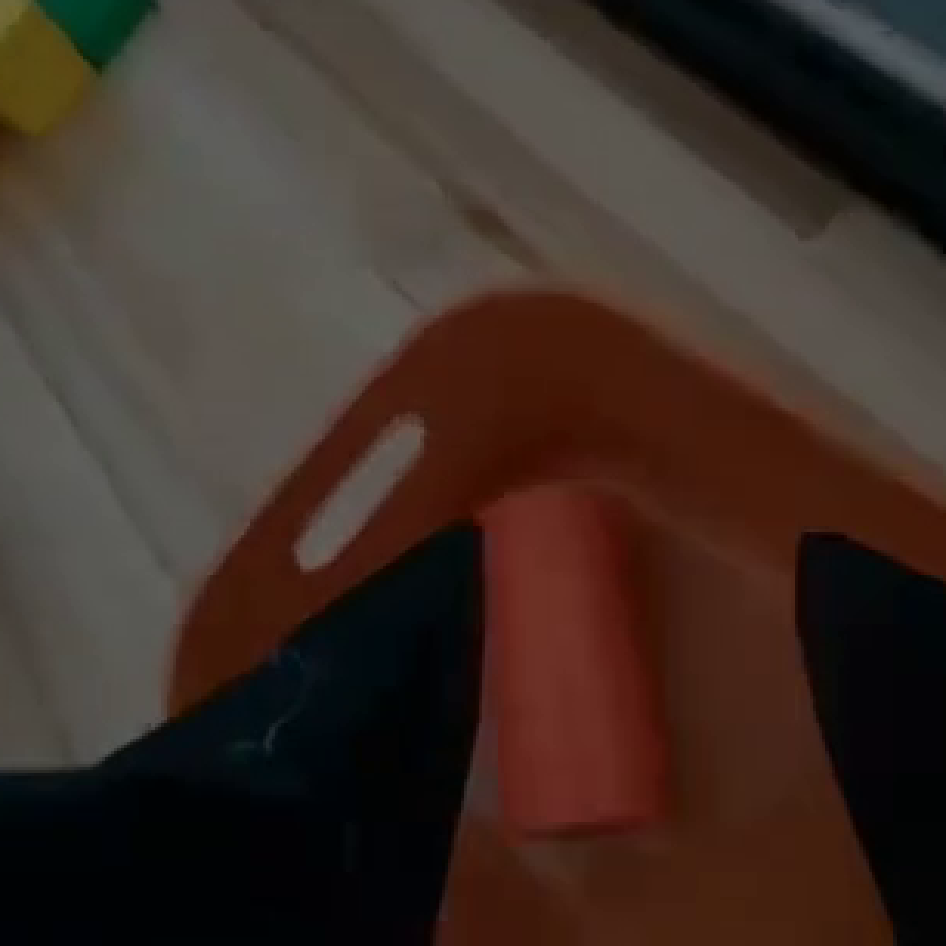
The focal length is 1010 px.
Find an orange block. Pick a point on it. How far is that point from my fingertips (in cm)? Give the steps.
Where the fingertips would meet: at (655, 570), depth ≈ 10.9 cm
Orange block: at (570, 666), depth ≈ 18.8 cm
Forward = object depth − fingertip depth = 18.8 − 10.9 = 7.9 cm
Right of the fingertips ≈ -0.8 cm
Down from the fingertips ≈ 3.1 cm
Distance = √(forward² + right² + down²) = √(7.9² + (-0.8)² + 3.1²) = 8.5 cm
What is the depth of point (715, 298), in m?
0.24
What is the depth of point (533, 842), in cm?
19.6
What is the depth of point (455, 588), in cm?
8.9
